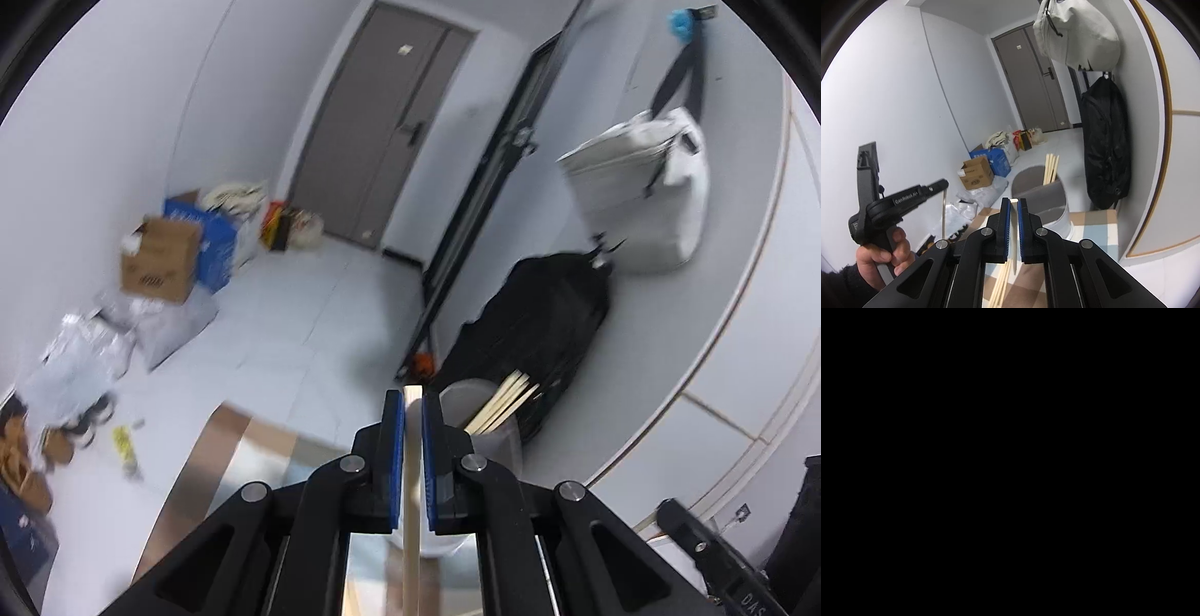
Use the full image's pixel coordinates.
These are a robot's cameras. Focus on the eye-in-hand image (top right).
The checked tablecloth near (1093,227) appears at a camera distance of 0.30 m.
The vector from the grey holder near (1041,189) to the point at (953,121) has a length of 1.31 m.
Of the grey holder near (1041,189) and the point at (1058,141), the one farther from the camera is the point at (1058,141).
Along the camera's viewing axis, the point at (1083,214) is 0.35 m out.
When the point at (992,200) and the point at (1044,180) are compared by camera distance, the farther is the point at (992,200).
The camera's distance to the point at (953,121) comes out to 1.32 m.
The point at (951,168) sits 1.26 m from the camera.
